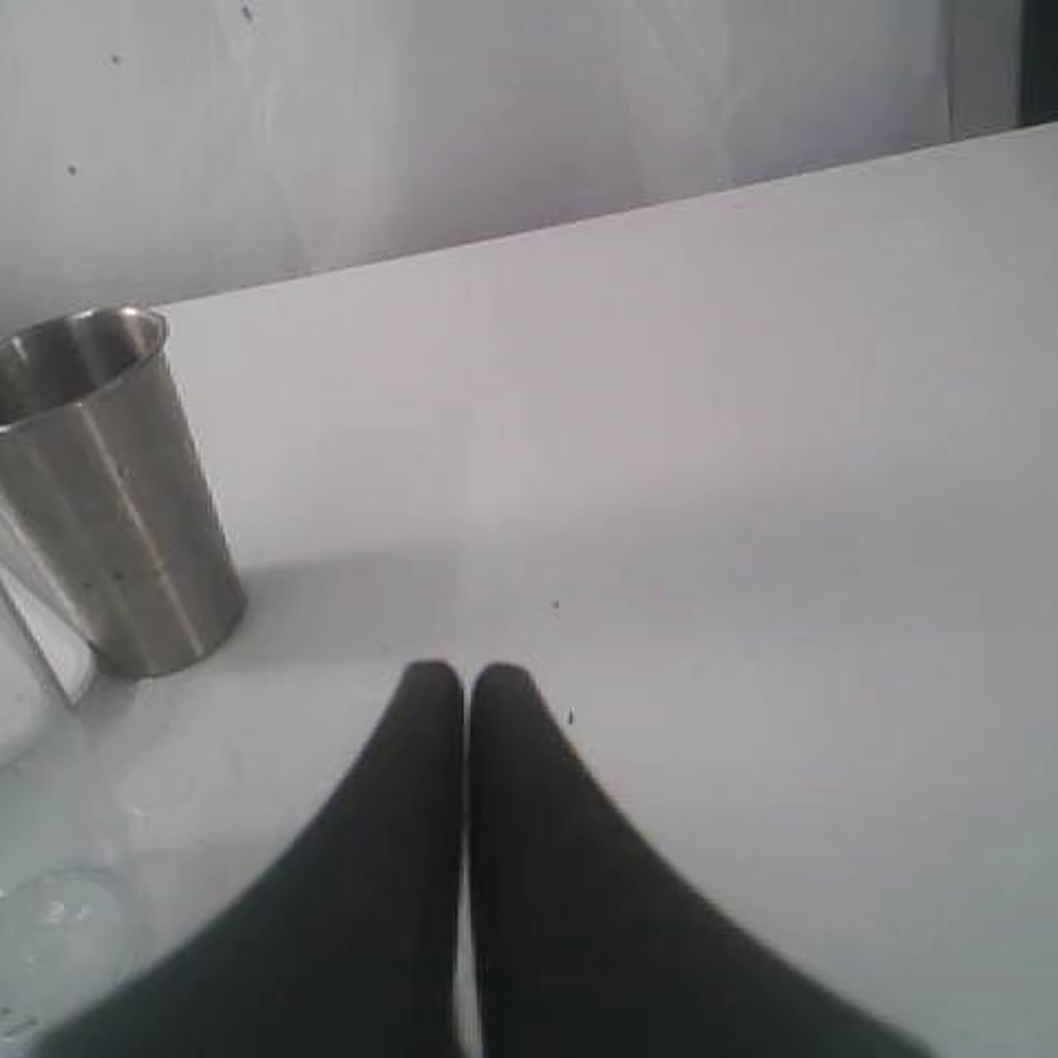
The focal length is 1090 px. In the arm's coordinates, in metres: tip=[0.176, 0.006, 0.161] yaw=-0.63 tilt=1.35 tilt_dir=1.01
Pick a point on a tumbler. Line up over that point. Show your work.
Tumbler: pixel (100, 498)
Spot straight below the gripper: below the image
Gap right in the image: about -0.161 m
Gap up in the image: about 0.253 m
Image right, in the arm's axes = (cos(yaw), sin(yaw)) = (cos(-0.63), sin(-0.63)) = (0.808, -0.589)
Image up, in the arm's axes = (-sin(yaw), cos(yaw)) = (0.589, 0.808)
Move = gap right * image right + gap up * image up = -0.161 * (0.808, -0.589) + 0.253 * (0.589, 0.808) = (0.019, 0.299) m
Goal = tip + move = (0.176, 0.006) + (0.019, 0.299) = (0.195, 0.305) m
Length of the move = sqrt(0.019^2 + 0.299^2) = 0.300 m
Lined up to begin with (within 0.02 m)? 0.300 >= 0.02, so no
